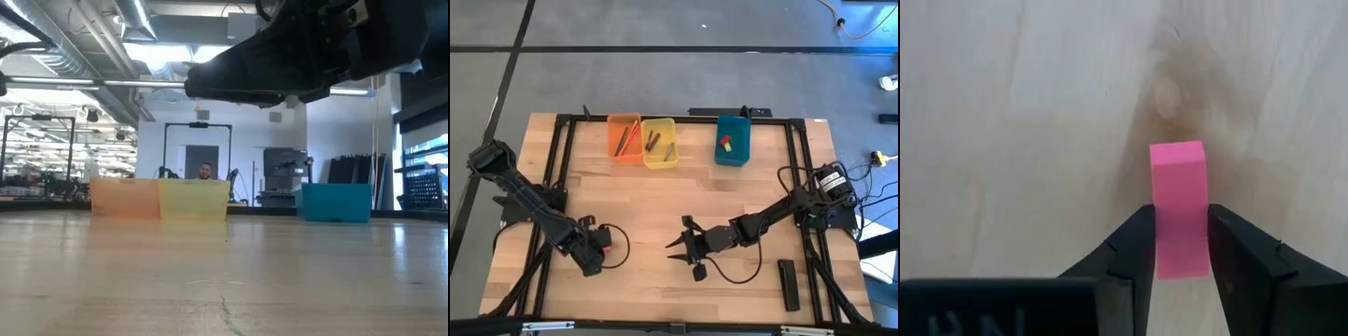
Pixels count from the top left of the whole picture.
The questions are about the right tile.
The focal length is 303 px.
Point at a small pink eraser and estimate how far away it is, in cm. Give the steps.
Position in the image: (1179, 201)
Edge pixels: (1176, 141), (1186, 278)
Span in pixels = √((1186 - 1176)² + (278 - 141)²) = 137 px
True span ≈ 4.9 cm
Depth = focal length × true span / span in pixels = 303 × 4.9 / 137 = 10.8 cm
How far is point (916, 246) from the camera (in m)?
0.110
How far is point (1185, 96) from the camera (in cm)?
11.1
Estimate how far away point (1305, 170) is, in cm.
11.6
